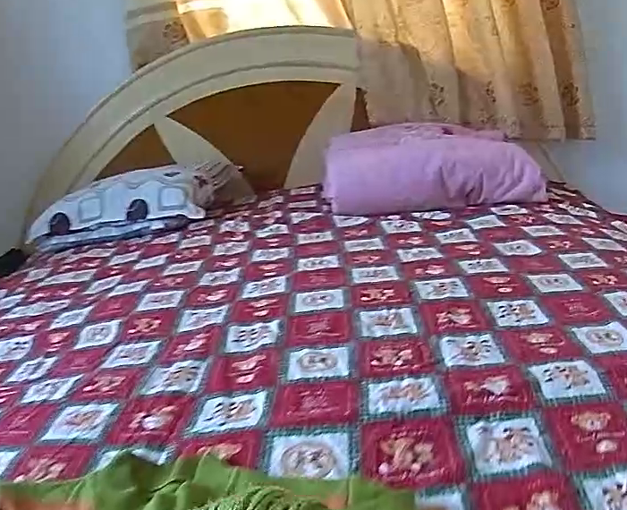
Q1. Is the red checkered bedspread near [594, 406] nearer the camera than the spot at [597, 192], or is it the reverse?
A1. the red checkered bedspread near [594, 406]

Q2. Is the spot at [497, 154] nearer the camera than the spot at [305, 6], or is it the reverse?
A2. the spot at [497, 154]

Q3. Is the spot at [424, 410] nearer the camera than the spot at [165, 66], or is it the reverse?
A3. the spot at [424, 410]

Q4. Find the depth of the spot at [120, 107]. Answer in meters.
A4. 1.79 meters

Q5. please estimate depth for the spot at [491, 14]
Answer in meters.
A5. 1.59 meters

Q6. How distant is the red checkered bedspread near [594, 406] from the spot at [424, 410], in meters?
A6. 0.18 meters

